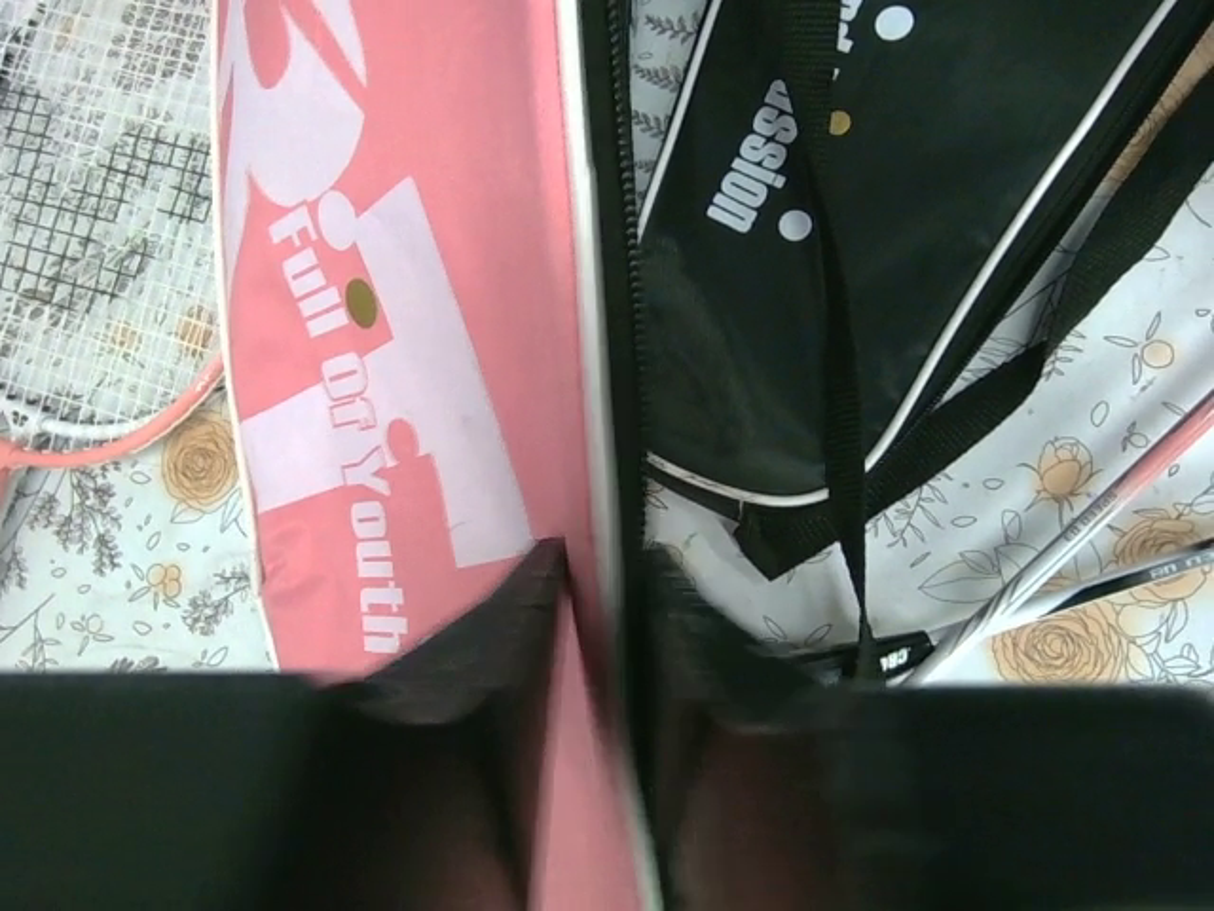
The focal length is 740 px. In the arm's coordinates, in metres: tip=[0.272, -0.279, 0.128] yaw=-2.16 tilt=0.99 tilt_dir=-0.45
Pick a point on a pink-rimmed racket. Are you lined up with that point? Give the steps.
Pink-rimmed racket: pixel (107, 232)
Where the gripper would land if lowered straight down: (600, 558)
Error right in the picture: about -0.250 m
Error up in the picture: about 0.136 m
Picture right, in the arm's axes = (cos(yaw), sin(yaw)) = (cos(-2.16), sin(-2.16)) = (-0.556, -0.831)
Picture up, in the arm's axes = (-sin(yaw), cos(yaw)) = (0.831, -0.556)
Move = error right * picture right + error up * picture up = -0.250 * (-0.556, -0.831) + 0.136 * (0.831, -0.556) = (0.252, 0.132) m
New position = tip + move = (0.272, -0.279) + (0.252, 0.132) = (0.524, -0.147) m
Distance to move = sqrt(0.252^2 + 0.132^2) = 0.284 m
Lined up (within 0.02 m)? 0.284 >= 0.02, so no
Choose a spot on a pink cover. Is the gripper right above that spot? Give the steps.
Pink cover: pixel (403, 270)
Where the gripper would land if lowered straight down: (600, 558)
Error right in the picture: about -0.045 m
Error up in the picture: about 0.062 m
Picture right, in the arm's axes = (cos(yaw), sin(yaw)) = (cos(-2.16), sin(-2.16)) = (-0.556, -0.831)
Picture up, in the arm's axes = (-sin(yaw), cos(yaw)) = (0.831, -0.556)
Move = error right * picture right + error up * picture up = -0.045 * (-0.556, -0.831) + 0.062 * (0.831, -0.556) = (0.077, 0.003) m
New position = tip + move = (0.272, -0.279) + (0.077, 0.003) = (0.349, -0.276) m
Distance to move = sqrt(0.077^2 + 0.003^2) = 0.077 m
Lined up (within 0.02 m)? 0.077 >= 0.02, so no
